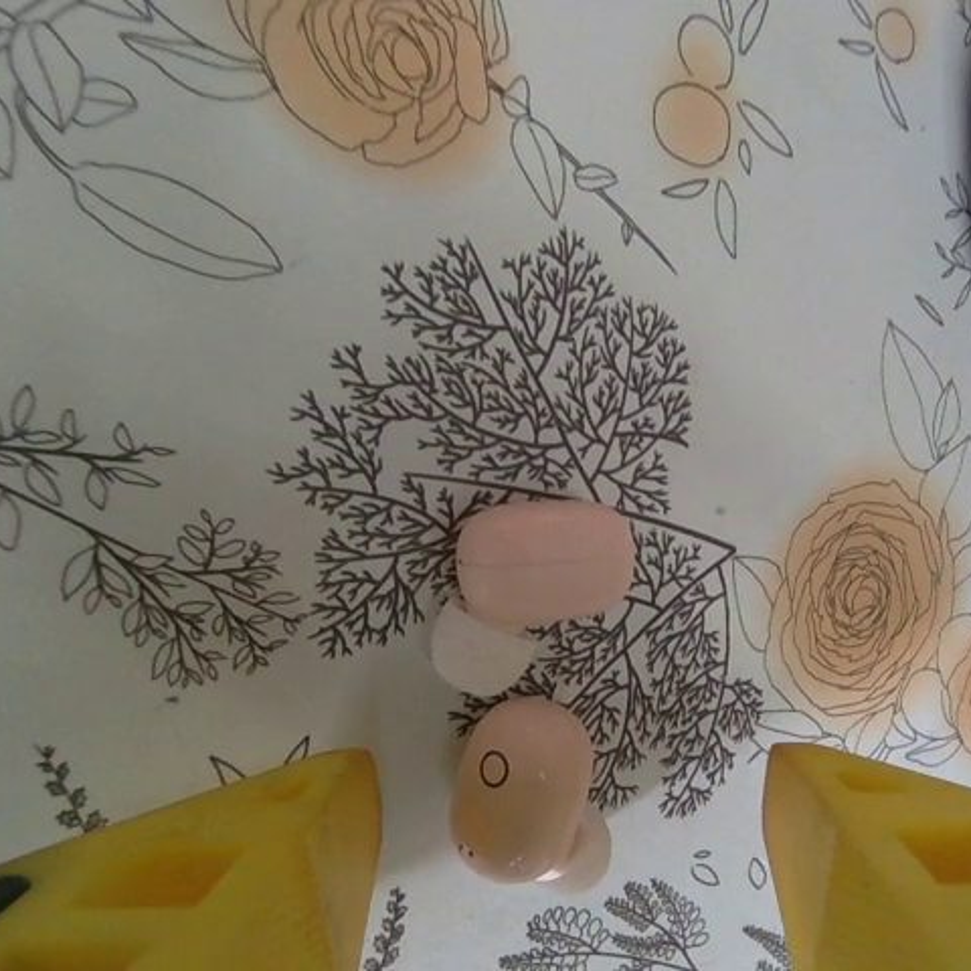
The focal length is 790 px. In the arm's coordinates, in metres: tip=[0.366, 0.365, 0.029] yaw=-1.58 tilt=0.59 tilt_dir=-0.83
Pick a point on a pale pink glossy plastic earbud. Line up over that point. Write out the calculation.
Pale pink glossy plastic earbud: at (524, 824)
Where the gripper would land: (573, 785)
Offset right in the image ≈ -0.007 m
Offset up in the image ≈ -0.003 m
Image right, in the arm's axes = (cos(yaw), sin(yaw)) = (cos(-1.58), sin(-1.58)) = (-0.009, -1.000)
Image up, in the arm's axes = (-sin(yaw), cos(yaw)) = (1.000, -0.009)
Move = offset right × image right + offset up × image up = -0.007 × (-0.009, -1.000) + (-0.003) × (1.000, -0.009) = (-0.003, 0.007) m
Goal = tip + move = (0.366, 0.365) + (-0.003, 0.007) = (0.363, 0.372) m
Length of the move = √((-0.003)² + 0.007²) = 0.008 m
Lined up before moving (within 0.02 m)? 0.008 < 0.02, so yes
